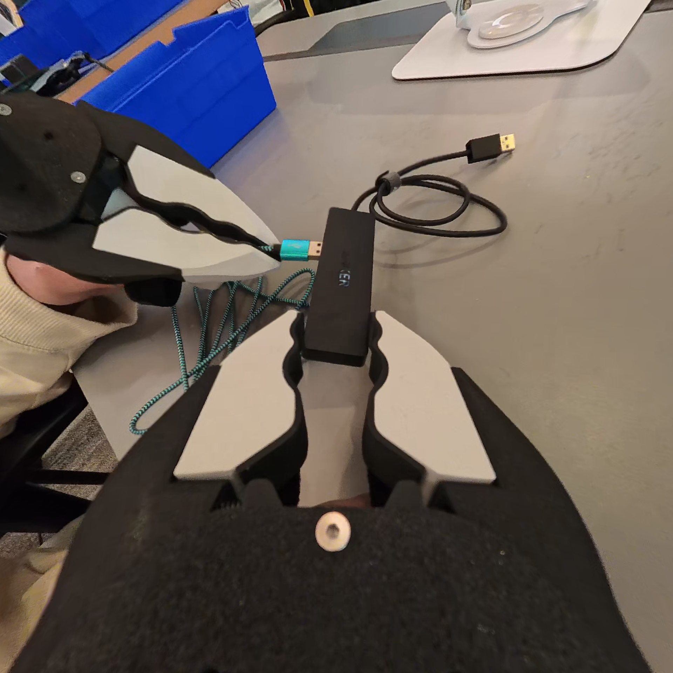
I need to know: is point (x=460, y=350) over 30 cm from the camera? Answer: No
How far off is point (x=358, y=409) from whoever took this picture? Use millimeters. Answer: Around 168 mm
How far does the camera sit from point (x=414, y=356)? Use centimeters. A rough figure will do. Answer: Around 10 cm
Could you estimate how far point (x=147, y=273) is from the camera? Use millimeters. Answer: Around 145 mm
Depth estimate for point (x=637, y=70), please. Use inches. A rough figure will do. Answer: Around 9 in
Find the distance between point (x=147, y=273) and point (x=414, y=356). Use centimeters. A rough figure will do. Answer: Around 14 cm
